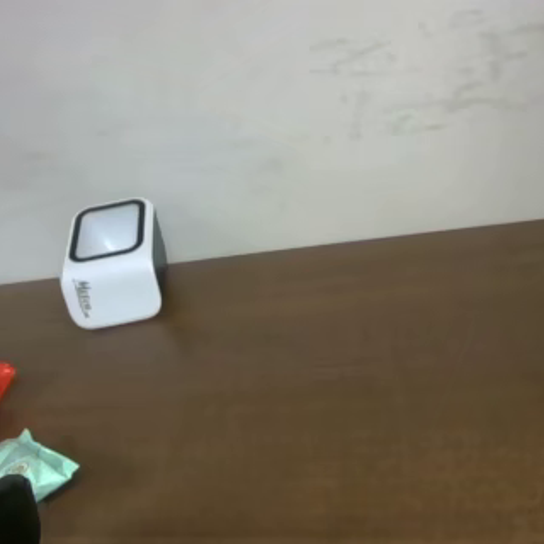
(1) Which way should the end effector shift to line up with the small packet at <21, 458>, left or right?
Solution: left
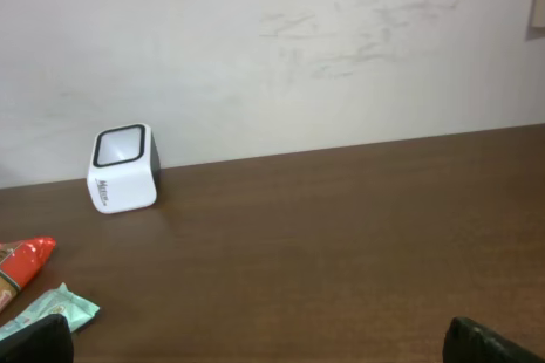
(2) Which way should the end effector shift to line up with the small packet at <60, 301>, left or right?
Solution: left
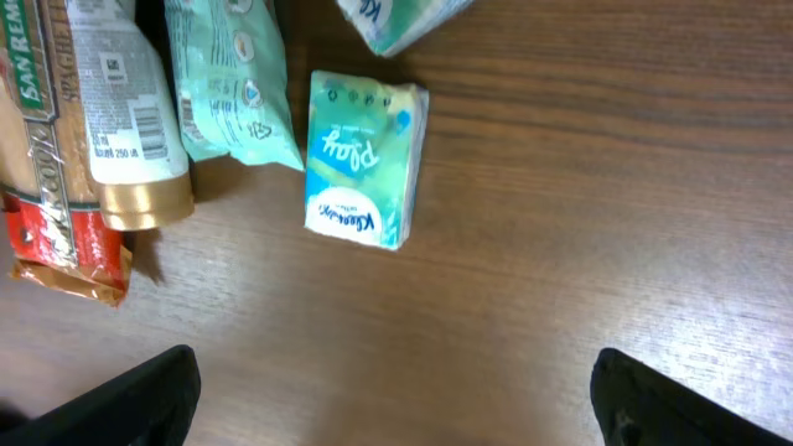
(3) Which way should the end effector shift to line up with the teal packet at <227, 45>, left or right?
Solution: left
